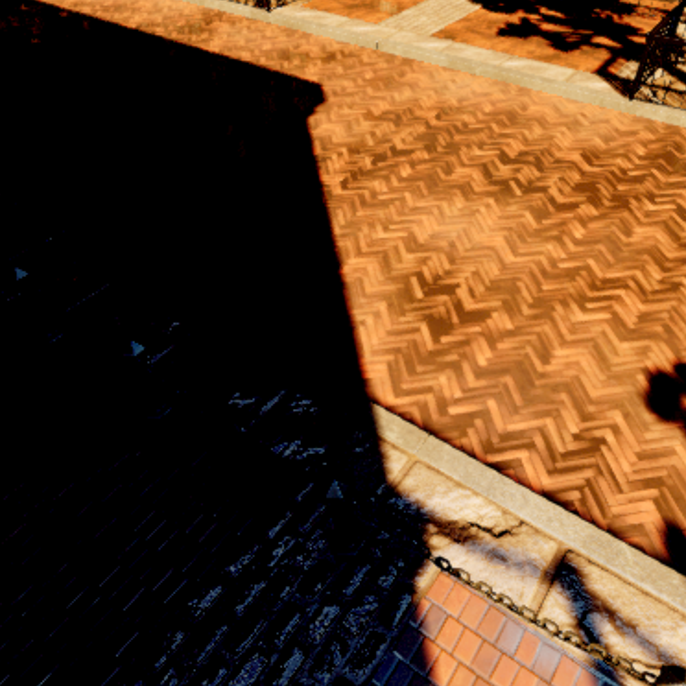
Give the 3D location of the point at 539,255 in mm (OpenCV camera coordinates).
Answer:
(2301, -1032, 6666)

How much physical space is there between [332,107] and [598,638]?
27.5 ft

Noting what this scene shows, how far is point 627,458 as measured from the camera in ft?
15.7

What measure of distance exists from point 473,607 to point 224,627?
1.62 m

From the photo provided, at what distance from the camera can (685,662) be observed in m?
3.62

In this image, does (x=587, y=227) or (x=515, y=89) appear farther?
(x=515, y=89)

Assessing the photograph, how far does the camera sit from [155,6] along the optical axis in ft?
44.6

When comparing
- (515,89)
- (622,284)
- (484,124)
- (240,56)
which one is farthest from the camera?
(240,56)

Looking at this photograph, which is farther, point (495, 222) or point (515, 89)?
point (515, 89)

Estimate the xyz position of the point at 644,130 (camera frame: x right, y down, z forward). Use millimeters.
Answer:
(4698, -3319, 8692)

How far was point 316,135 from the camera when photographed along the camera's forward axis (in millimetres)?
8895

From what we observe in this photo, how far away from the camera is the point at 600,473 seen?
15.4ft

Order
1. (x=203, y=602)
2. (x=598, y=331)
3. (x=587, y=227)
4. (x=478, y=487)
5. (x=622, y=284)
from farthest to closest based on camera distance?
1. (x=587, y=227)
2. (x=622, y=284)
3. (x=598, y=331)
4. (x=478, y=487)
5. (x=203, y=602)

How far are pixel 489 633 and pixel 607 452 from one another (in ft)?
6.11

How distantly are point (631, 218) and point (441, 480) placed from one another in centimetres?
462

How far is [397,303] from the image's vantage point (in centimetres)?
621

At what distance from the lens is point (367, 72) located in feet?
34.6

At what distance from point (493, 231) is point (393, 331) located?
212cm

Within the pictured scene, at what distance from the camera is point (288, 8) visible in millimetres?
12832

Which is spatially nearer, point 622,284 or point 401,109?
point 622,284

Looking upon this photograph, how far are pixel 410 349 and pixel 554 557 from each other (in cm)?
232

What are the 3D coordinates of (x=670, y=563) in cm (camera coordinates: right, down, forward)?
(236, 157, 418)

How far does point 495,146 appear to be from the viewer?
8.48m
